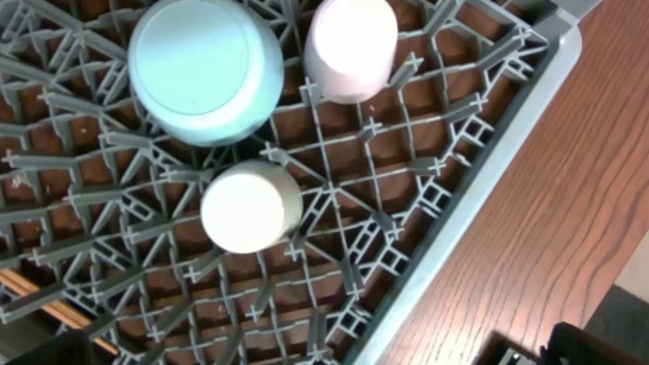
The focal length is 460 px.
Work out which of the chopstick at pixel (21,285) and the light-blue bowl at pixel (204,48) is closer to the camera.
The light-blue bowl.
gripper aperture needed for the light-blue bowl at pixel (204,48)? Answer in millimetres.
112 mm.
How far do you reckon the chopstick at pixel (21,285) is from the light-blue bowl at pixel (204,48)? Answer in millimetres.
283 mm.
